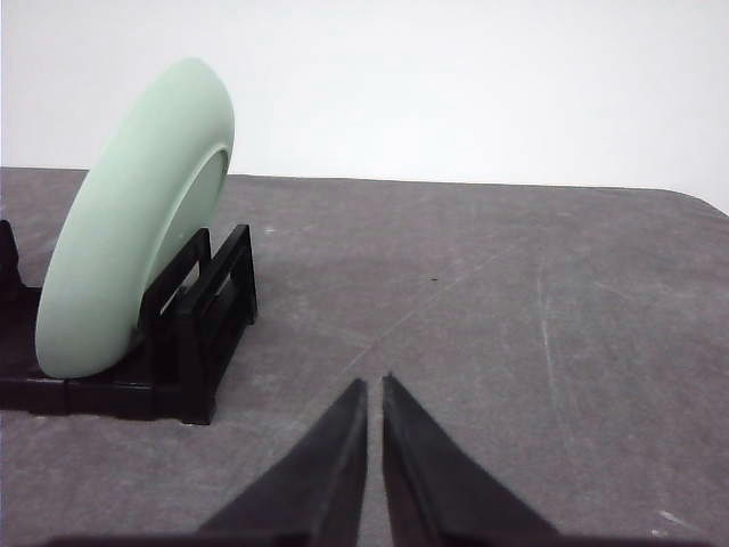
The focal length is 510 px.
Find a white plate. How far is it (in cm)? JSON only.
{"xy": [153, 187], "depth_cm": 23.4}
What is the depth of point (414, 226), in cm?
57.8
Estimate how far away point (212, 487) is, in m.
0.26
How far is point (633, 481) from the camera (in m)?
0.27
